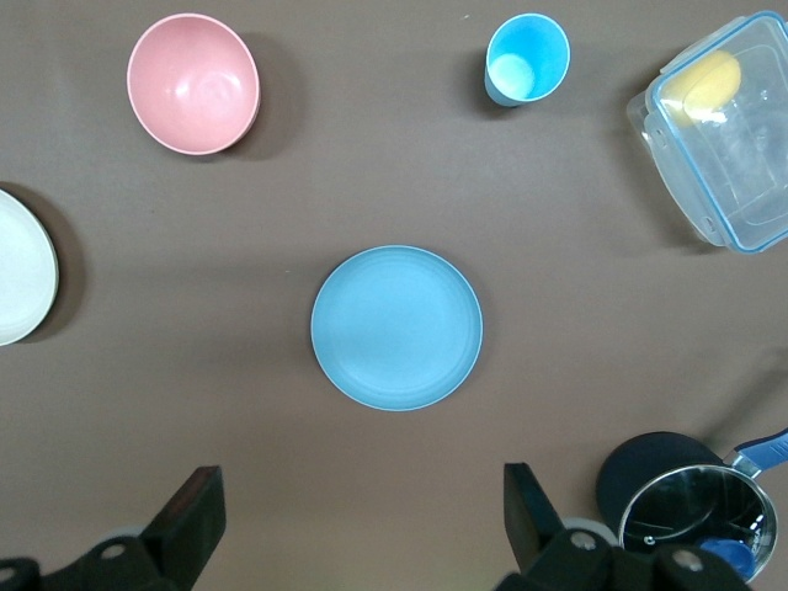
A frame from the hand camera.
How far off is the light blue plate at column 397, row 328 from whoever took this picture? Measure in inches. Number only.
Answer:
22.4
To pick up the light blue plate at column 397, row 328, how wide is it across? Measure in inches. Number only.
Answer:
8.0
How far apart, point to point, are the beige plate at column 19, row 265 and the light blue plate at column 397, row 328? Measure in inches. Number only.
Answer:
17.4
Estimate depth: the beige plate at column 19, row 265. Measure in inches. Number only.
Answer:
21.3
